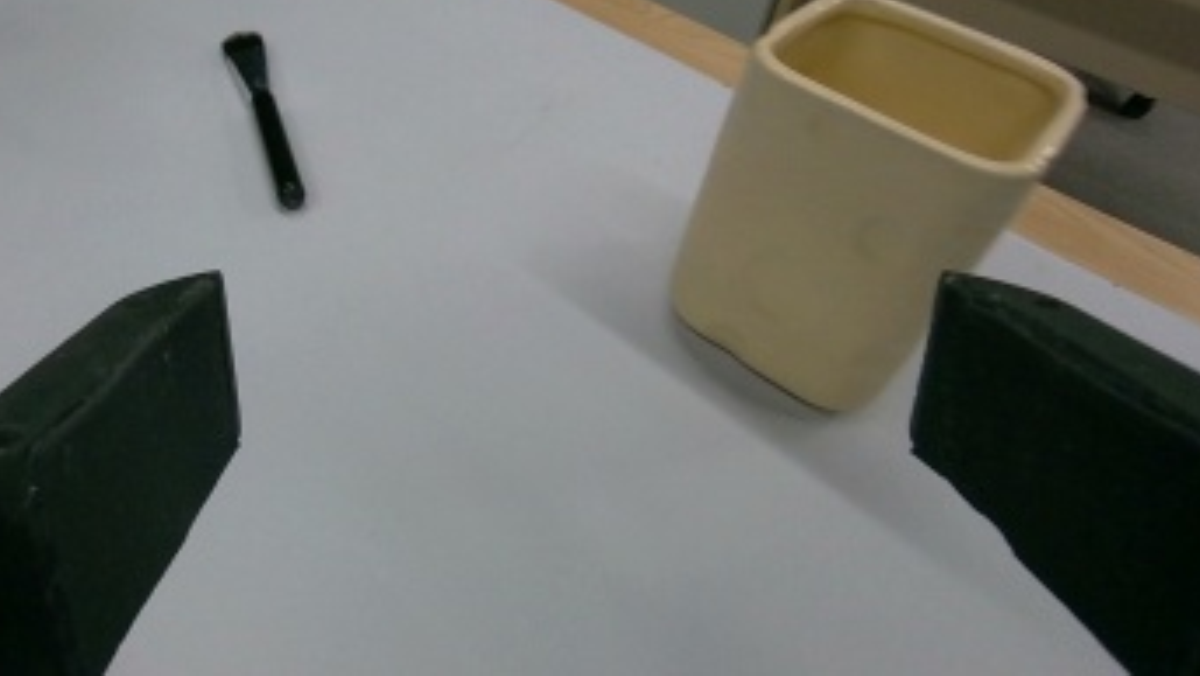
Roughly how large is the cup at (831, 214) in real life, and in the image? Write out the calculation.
Actual size ≈ 12.7 cm
Opposite edges: (740, 356), (955, 24)
Apparent size = √((955 - 740)² + (356 - 24)²) = 396 px
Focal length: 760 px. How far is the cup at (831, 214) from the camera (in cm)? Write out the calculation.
Distance = focal length × actual size / apparent size = 760 × 12.7 / 396 = 24.4 cm
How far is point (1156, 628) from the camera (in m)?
0.06
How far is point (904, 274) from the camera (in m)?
0.21
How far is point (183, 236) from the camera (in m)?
0.29
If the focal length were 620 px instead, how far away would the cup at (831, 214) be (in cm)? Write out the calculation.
Distance = focal length × actual size / apparent size = 620 × 12.7 / 396 = 19.9 cm
